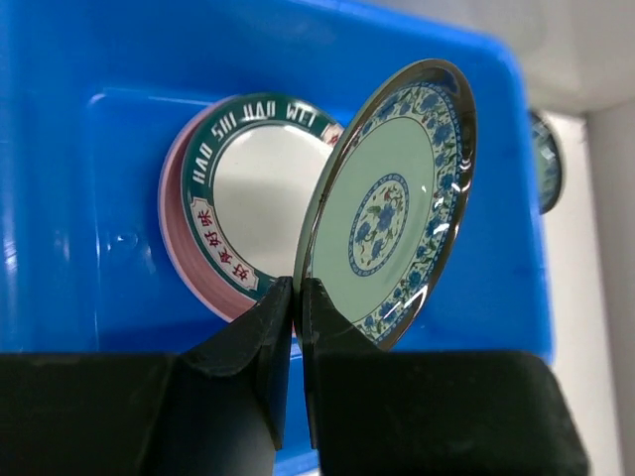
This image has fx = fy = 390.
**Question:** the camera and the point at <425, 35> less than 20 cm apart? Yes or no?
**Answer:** No

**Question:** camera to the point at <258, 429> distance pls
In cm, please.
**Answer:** 7 cm

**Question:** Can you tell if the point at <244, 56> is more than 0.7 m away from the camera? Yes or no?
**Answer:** No

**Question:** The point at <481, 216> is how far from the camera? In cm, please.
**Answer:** 37 cm

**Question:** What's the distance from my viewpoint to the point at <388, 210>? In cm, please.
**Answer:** 20 cm

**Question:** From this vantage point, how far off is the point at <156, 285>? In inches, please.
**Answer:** 12 in

